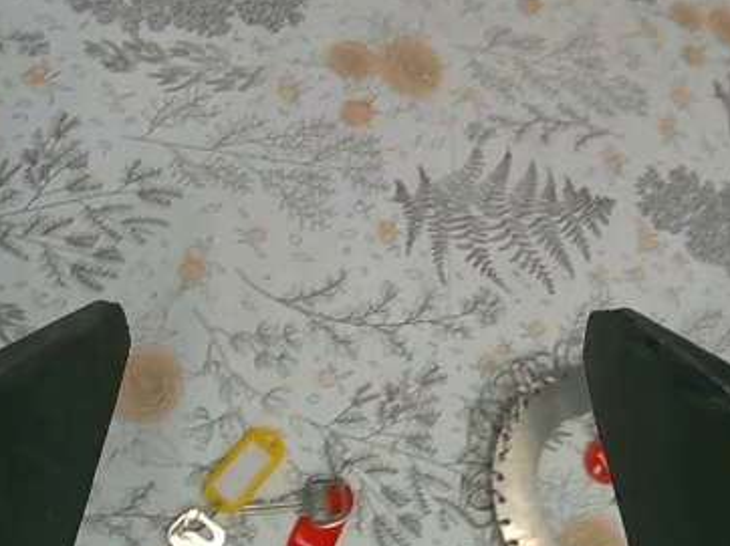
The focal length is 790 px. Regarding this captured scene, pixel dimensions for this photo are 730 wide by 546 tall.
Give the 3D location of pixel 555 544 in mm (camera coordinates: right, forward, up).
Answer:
(104, 433, -147)

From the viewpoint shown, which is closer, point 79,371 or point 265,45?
point 79,371

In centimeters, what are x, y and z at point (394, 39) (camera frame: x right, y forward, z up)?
(1.9, 51.6, 15.7)

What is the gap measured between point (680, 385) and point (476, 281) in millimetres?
366

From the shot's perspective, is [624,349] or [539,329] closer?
[624,349]

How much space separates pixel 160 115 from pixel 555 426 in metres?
0.290

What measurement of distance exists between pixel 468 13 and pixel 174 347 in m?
0.310

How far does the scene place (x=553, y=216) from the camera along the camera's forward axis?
0.506m

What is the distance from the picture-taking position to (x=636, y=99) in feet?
1.838

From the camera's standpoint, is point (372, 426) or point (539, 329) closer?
point (372, 426)

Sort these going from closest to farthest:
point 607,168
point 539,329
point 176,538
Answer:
point 176,538
point 539,329
point 607,168

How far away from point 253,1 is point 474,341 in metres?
0.256

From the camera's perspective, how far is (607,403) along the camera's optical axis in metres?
0.142

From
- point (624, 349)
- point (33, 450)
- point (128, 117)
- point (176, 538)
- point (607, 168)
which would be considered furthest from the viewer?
point (607, 168)

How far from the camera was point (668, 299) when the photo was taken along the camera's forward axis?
0.511 metres

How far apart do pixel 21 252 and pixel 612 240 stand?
356 millimetres

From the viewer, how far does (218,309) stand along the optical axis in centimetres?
42.4

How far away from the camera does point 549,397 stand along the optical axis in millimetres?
459

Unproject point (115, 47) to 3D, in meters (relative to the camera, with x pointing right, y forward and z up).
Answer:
(-0.147, 0.457, 0.134)

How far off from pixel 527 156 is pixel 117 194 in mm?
260

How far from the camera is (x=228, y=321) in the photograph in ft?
1.390

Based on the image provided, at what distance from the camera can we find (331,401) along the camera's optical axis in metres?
0.426

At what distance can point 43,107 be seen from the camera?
0.432m
